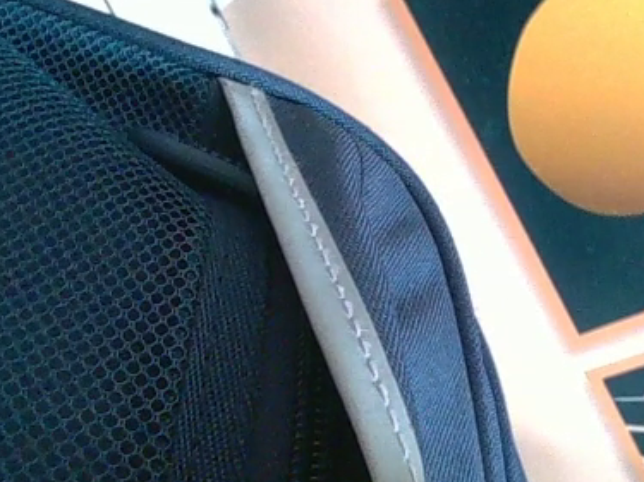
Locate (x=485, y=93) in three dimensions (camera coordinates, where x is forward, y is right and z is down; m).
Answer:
(0.515, 0.125, -0.113)

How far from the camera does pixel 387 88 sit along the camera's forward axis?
55.4cm

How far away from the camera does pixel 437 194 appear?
554 millimetres

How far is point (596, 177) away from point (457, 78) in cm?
13.1

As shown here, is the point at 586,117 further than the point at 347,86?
No

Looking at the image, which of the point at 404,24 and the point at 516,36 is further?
the point at 404,24

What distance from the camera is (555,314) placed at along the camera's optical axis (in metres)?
0.53

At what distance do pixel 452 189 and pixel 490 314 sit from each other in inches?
4.35

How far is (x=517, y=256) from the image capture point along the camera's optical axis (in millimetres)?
536

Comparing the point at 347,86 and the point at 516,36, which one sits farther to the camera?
the point at 347,86

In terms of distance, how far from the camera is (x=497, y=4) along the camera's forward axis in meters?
0.49

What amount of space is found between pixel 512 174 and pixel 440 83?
9.1 cm

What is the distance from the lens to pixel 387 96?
55.5 cm

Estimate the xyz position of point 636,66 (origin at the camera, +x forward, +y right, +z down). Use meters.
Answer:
(0.457, 0.219, -0.123)

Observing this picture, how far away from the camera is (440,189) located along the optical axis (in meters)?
0.55

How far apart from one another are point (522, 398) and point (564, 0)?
320 millimetres

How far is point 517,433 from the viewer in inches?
22.71

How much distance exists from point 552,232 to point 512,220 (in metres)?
0.03

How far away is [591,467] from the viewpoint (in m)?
0.55

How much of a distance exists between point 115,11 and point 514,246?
1.085 ft

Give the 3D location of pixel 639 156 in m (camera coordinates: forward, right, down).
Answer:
(0.471, 0.229, -0.061)
